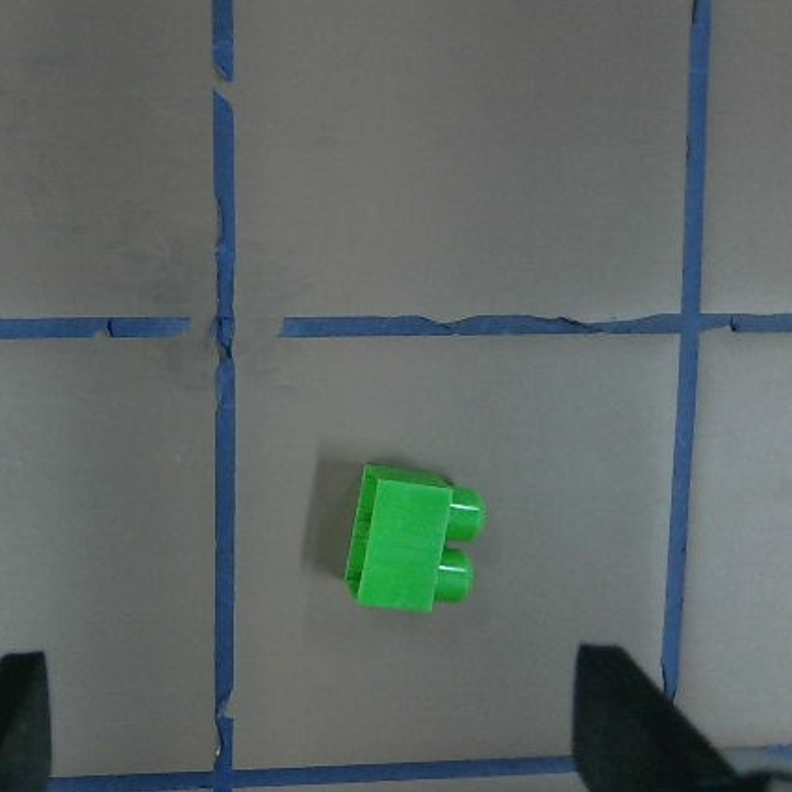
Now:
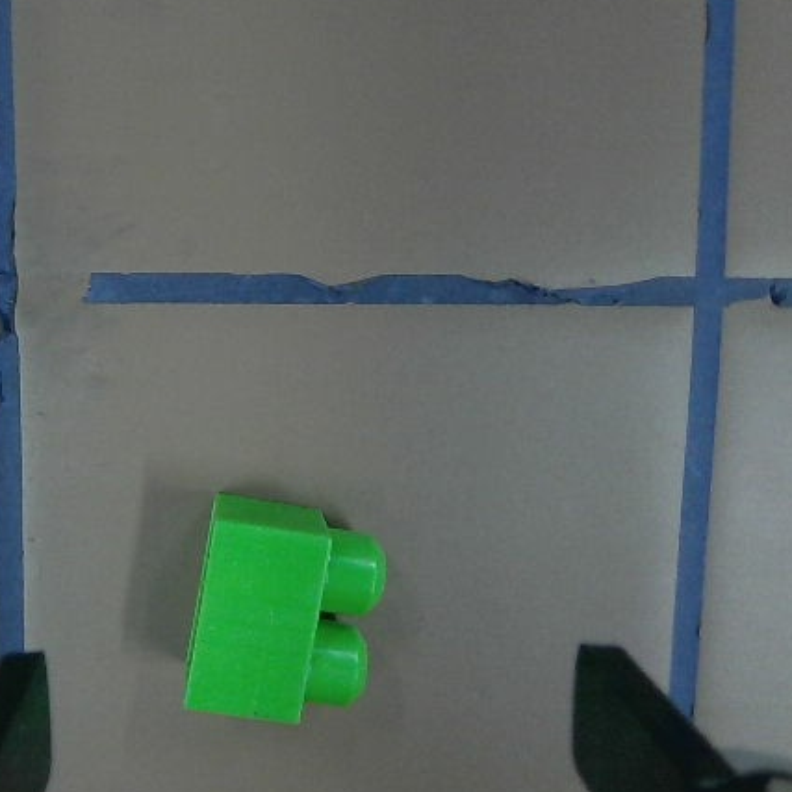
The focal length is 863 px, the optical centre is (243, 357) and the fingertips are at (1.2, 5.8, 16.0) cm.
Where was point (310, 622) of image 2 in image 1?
[439, 547]
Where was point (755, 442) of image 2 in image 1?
[721, 422]
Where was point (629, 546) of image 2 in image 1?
[639, 493]
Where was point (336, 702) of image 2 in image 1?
[451, 600]
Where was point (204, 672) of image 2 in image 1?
[370, 579]
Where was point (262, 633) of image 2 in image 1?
[407, 554]
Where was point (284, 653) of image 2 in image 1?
[422, 567]
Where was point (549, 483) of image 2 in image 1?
[586, 452]
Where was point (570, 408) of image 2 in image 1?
[599, 403]
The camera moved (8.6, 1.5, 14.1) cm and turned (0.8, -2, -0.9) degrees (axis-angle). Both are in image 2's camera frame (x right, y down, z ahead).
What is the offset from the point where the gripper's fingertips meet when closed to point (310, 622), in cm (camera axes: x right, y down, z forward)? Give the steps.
Same point in image 1: (439, 547)
Lens distortion: small
Without the rotation = (439, 547) rotated by (-0.8, 2, 0.9) degrees = (468, 565)
Shift in x = 468 − 310 = 158 px
Pixels from centre = 468 − 243 = 225 px
Depth = (focal length × move right − pixels from centre × move ahead) / shift = (863 × 8.6 − 225 × 14.1) / 158 = (7421.8 − 3172.5) / 158 = 4249.3 / 158 = 26.9 cm
Right of the camera = (x − centre x) × depth / focal length = (310 − 243) × 26.9 / 863 = 2.1 cm
Down from the camera = (y − centre y) × depth / focal length = (622 − 357) × 26.9 / 863 = 8.3 cm
Offset = (right, down, depth) − fingertips = (2.1, 8.3, 26.9) − (1.2, 5.8, 16.0) = (0.9, 2.5, 10.9) cm
Is that point where the fingertips would close? no
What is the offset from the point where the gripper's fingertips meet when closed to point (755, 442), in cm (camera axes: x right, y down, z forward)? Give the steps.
Same point in image 1: (721, 422)
Lens distortion: small
Without the rotation = (721, 422) rotated by (-0.8, 2, 0.9) degrees = (761, 443)
Shift in x = 761 − 755 = 6 px, too small to triangulate
Estimated depth ≈ 29.9 cm
Right of the camera = (x − centre x) × depth / focal length = (755 − 243) × 29.9 / 863 = 17.7 cm
Down from the camera = (y − centre y) × depth / focal length = (442 − 357) × 29.9 / 863 = 2.9 cm
Offset = (right, down, depth) − fingertips = (17.7, 2.9, 29.9) − (1.2, 5.8, 16.0) = (16.5, -2.9, 13.9) cm
Is that point where the fingertips would close? no
